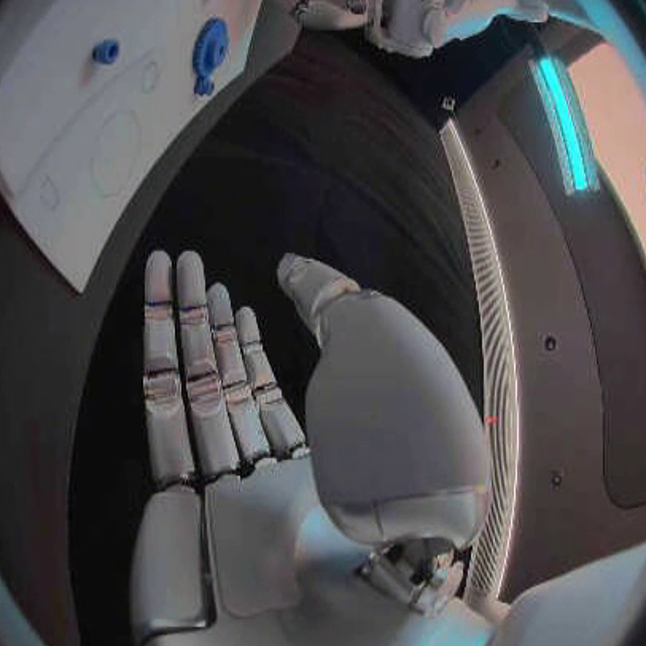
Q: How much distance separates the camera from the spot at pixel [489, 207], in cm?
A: 142.9cm
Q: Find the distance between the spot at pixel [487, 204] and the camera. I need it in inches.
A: 57.2in
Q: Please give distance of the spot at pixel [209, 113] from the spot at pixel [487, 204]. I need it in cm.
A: 207.9cm
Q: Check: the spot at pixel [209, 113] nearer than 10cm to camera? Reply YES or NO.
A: NO
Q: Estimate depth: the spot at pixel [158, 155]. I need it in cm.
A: 17.5cm
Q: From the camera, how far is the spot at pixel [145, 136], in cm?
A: 13.8cm
